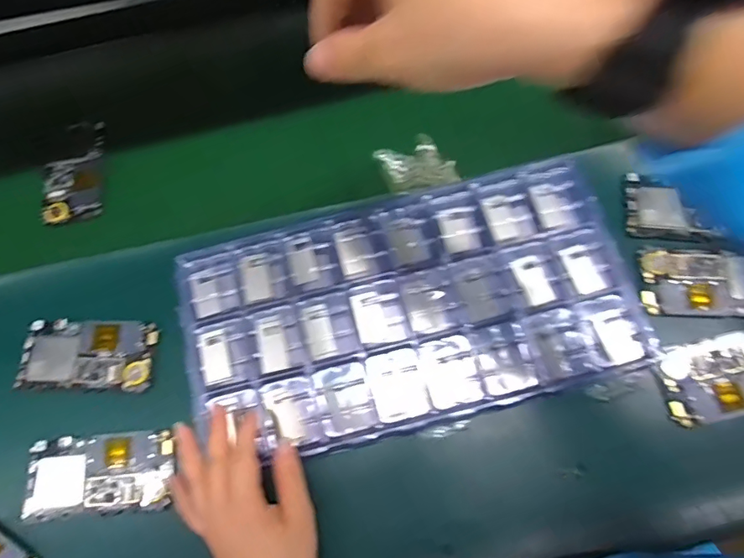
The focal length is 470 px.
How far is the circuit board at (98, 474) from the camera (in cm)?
40.8
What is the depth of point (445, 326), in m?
0.41
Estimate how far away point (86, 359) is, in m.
0.44
